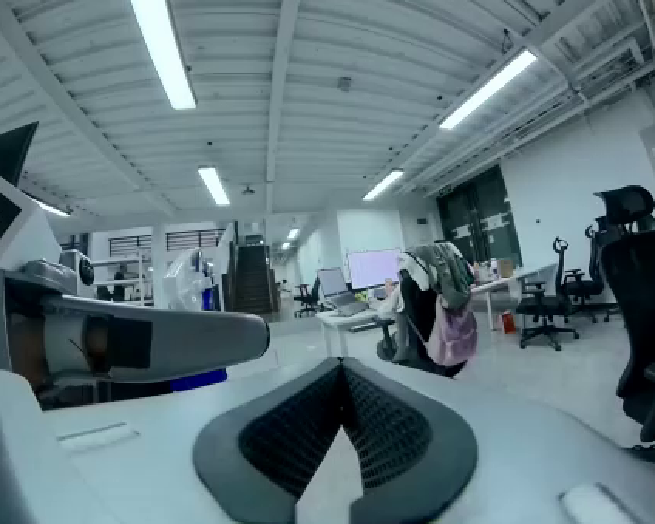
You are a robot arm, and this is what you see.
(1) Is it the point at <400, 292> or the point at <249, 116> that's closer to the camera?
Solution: point at <400, 292>
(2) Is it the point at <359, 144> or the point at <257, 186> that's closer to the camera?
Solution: point at <359, 144>
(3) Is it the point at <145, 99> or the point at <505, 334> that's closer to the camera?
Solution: point at <145, 99>
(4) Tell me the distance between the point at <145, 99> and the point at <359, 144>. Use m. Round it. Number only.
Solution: 2.3
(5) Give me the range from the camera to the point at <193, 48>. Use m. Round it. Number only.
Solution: 1.1
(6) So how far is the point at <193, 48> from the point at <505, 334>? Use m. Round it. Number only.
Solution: 4.0
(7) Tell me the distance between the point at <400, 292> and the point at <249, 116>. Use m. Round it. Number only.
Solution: 2.1
